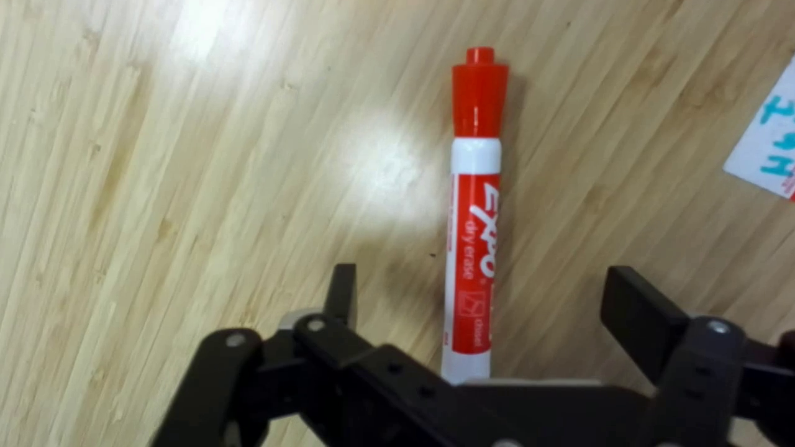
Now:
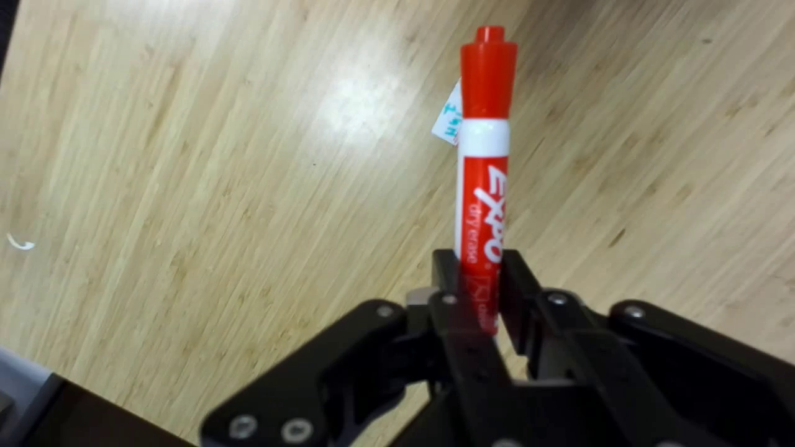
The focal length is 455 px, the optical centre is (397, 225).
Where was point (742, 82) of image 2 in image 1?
out of view
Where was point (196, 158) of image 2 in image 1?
[186, 249]
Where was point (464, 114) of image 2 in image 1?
moved
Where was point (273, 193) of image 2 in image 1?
hidden
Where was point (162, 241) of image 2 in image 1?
[127, 407]
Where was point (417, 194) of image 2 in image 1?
hidden
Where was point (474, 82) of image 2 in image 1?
moved
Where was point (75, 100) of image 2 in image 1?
out of view
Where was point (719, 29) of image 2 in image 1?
out of view
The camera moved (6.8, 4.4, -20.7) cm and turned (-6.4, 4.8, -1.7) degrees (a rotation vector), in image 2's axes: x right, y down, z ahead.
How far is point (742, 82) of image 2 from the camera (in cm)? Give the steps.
In image 1: out of view, so can't triangulate
Estimated depth ≈ 34.3 cm
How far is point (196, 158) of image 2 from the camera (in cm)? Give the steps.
In image 1: (186, 249)
Lens distortion: small
Corrected for the turn = (186, 249) rotated by (6.4, -4.8, 1.7) degrees = (138, 191)
Disparity in x = 138 - 196 = -58 px
Pixels from centre = 138 - 397 = -259 px
Depth = (focal length × move right - pixels from centre × move ahead) / disparity = (455 × 6.8 - (-259) × (-20.7)) / (-58) = (3094 - 5361.3) / (-58) = -2267.3 / (-58) = 39.1 cm
